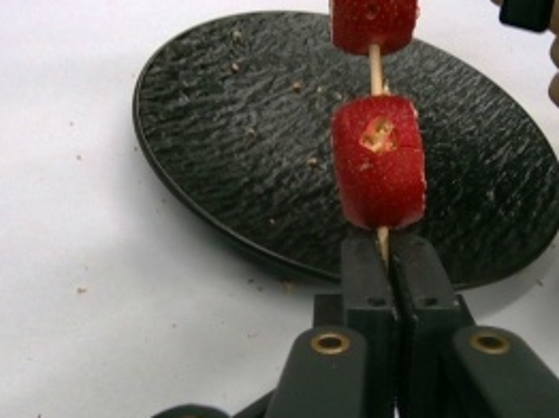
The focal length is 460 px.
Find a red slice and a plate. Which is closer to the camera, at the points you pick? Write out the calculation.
Red slice: pixel (376, 141), depth ≈ 8.9 cm
Plate: pixel (246, 84), depth ≈ 23.9 cm
Compare the depths: 8.9 < 23.9
Answer: red slice
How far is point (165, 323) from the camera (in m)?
0.16
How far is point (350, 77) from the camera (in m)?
0.27
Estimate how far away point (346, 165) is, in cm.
9.2
